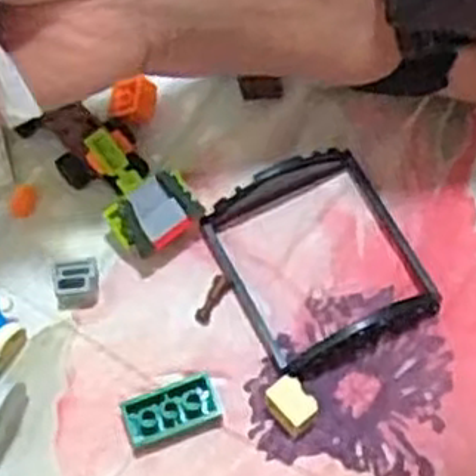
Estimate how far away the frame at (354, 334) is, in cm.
35.8
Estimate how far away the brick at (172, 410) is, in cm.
34.6
